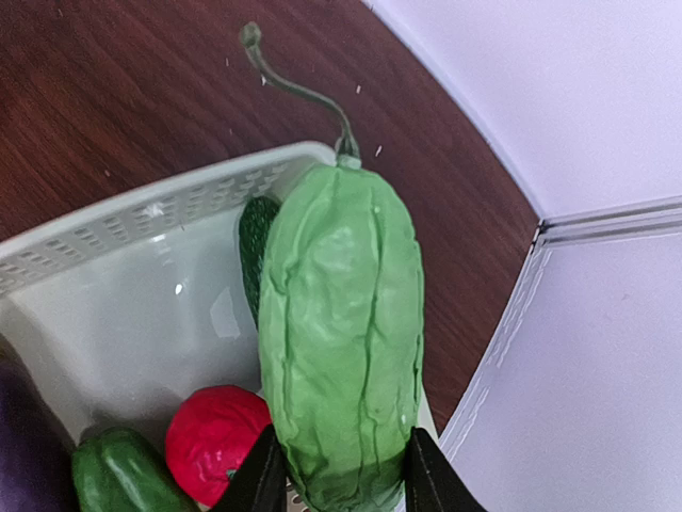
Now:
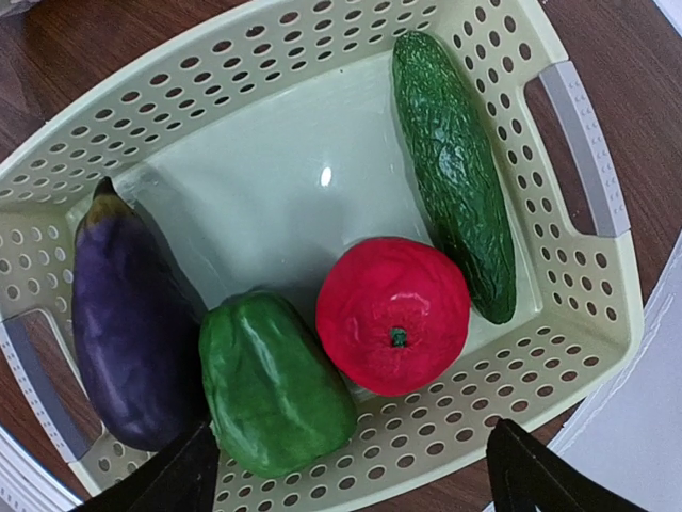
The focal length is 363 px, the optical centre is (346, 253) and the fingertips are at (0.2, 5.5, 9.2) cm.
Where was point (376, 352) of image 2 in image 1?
[217, 486]
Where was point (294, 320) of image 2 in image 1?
[150, 459]
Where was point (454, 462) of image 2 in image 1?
out of view
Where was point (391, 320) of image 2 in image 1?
[226, 463]
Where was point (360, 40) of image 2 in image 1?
[202, 207]
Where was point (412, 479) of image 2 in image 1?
out of view
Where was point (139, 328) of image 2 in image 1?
[21, 466]
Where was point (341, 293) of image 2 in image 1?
[186, 442]
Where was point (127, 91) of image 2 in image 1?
out of view
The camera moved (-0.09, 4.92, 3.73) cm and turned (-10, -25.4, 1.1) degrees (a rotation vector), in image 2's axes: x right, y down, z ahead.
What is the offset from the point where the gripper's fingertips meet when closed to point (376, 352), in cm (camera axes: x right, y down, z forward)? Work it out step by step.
Same point in image 1: (217, 486)
Lens distortion: too large to triangulate
Estimated depth ~ 14.1 cm
Right of the camera = (x - centre x) * depth / focal length = (376 - 346) * 14.1 / 363 = 1.2 cm
Down from the camera = (y - centre y) * depth / focal length = (352 - 253) * 14.1 / 363 = 3.8 cm
From the fingertips = (right, down, depth) - fingertips = (1.2, 3.8, 14.1) - (0.2, 5.5, 9.2) = (1.0, -1.7, 4.9) cm
Is that point where the fingertips would close? no
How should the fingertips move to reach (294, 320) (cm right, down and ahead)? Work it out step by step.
Same point in image 1: (150, 459)
Lens distortion: too large to triangulate
Estimated depth ~ 15.9 cm
Right of the camera = (x - centre x) * depth / focal length = (294 - 346) * 15.9 / 363 = -2.3 cm
Down from the camera = (y - centre y) * depth / focal length = (320 - 253) * 15.9 / 363 = 2.9 cm
From the fingertips = (right, down, depth) - fingertips = (-2.3, 2.9, 15.9) - (0.2, 5.5, 9.2) = (-2.5, -2.6, 6.7) cm
Is that point where the fingertips would close? no
